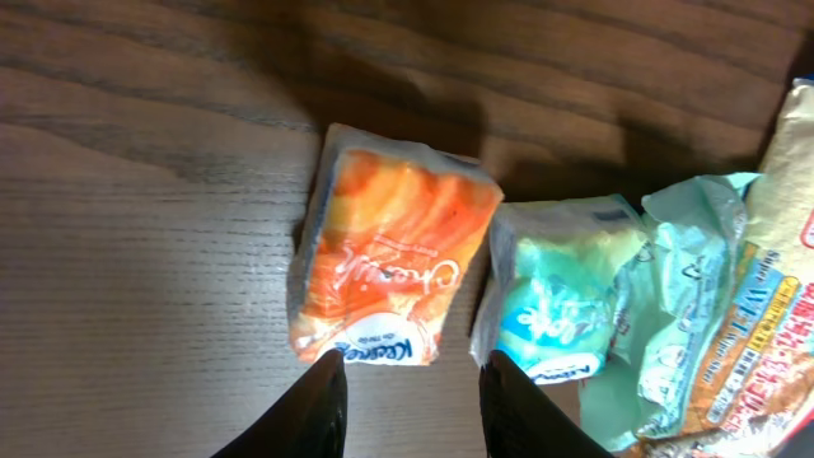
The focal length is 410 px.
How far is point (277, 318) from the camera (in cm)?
15.7
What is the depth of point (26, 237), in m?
0.124
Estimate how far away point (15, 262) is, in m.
0.127
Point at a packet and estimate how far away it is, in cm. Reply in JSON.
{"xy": [564, 243], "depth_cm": 12.7}
